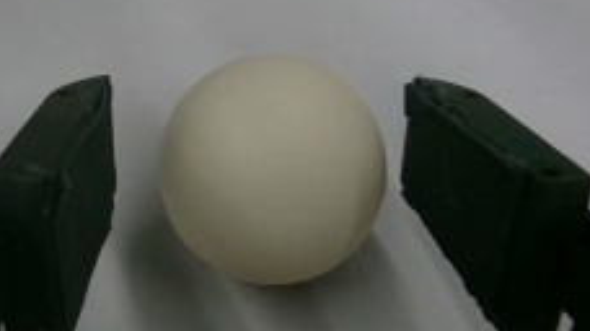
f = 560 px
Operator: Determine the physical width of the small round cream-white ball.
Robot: Around 3.7 cm, I'd say.
